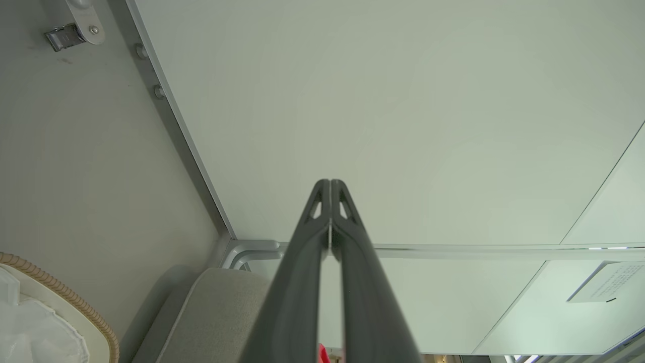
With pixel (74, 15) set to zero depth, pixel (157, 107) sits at 26.6 cm.
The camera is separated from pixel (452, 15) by 43.3 cm.
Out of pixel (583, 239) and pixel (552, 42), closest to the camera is pixel (552, 42).
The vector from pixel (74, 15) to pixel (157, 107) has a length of 28.0 cm.
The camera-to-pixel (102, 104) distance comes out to 48.2 cm.
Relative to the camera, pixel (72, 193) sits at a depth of 42.4 cm.
